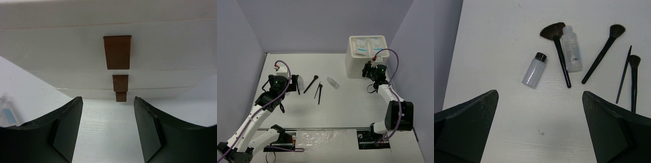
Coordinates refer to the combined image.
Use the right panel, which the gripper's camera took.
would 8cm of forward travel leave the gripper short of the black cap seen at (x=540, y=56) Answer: yep
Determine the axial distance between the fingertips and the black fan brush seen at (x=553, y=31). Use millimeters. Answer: 273mm or so.
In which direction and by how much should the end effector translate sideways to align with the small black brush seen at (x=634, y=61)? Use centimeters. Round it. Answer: I'd say 23cm to the right.
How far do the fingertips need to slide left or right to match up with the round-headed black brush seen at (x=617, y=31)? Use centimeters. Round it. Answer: For the round-headed black brush seen at (x=617, y=31): 20cm to the right.
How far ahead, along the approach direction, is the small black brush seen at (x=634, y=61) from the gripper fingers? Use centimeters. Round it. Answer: About 18cm.
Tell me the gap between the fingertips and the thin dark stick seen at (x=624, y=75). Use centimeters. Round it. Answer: 30cm.
